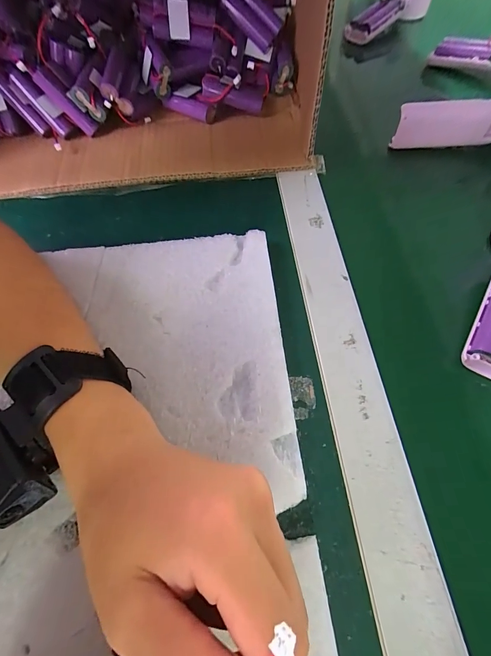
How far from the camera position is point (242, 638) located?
3.61 inches

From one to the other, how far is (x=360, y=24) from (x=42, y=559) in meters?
0.701

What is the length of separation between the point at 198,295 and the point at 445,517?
0.550 meters

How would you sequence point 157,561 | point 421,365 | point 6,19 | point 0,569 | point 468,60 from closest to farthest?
point 157,561, point 0,569, point 6,19, point 468,60, point 421,365

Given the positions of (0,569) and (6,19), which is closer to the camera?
(0,569)

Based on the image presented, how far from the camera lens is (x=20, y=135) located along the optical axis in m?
0.375

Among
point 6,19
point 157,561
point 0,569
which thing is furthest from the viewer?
point 6,19

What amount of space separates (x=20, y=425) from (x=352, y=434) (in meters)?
0.195

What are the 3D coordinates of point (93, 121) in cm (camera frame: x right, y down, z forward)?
(-16.5, -22.4, 35.4)

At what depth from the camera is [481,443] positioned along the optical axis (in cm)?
51.4

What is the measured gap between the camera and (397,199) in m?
0.412

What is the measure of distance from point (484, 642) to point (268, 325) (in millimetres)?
763

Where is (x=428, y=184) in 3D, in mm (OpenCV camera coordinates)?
(219, -171, 389)

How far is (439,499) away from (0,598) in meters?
0.587

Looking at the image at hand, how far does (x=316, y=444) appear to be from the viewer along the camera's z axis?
207 mm

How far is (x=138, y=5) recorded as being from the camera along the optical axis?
14.61 inches

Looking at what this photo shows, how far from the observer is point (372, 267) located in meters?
0.494

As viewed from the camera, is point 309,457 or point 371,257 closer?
point 309,457

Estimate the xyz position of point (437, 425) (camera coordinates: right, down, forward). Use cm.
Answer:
(32.5, 16.6, 54.1)

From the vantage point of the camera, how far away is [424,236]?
0.434 m

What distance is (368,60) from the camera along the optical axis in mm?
521

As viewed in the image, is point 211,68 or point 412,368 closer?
point 211,68

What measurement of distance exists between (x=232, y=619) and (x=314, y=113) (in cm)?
34.9
